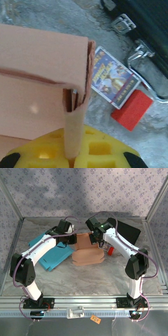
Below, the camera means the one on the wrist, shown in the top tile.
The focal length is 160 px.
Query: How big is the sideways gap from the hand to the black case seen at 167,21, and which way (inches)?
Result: It comes to 5.1 inches right.
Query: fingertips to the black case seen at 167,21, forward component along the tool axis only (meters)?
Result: The black case seen at 167,21 is 0.149 meters ahead.
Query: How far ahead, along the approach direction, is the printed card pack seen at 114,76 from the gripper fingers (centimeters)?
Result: About 15.5 centimeters along the axis.
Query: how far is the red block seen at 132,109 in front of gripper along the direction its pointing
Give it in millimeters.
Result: Estimated 127 millimeters.
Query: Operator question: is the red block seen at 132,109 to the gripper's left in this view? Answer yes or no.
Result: No
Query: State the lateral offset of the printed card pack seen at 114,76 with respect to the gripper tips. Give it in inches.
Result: About 2.7 inches right.
